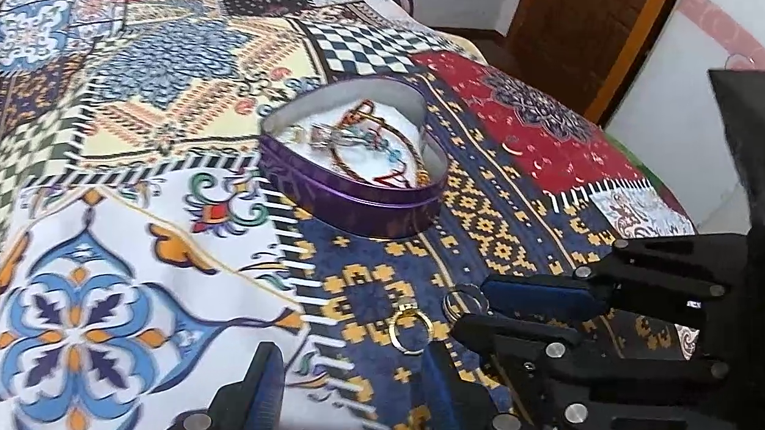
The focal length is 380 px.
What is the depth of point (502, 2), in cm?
162.7
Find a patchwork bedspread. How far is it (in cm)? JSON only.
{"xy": [113, 251], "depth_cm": 14.0}
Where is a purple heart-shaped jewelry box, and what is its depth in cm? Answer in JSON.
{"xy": [364, 209], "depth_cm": 17.0}
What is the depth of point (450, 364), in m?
0.105
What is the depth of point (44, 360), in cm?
9.3
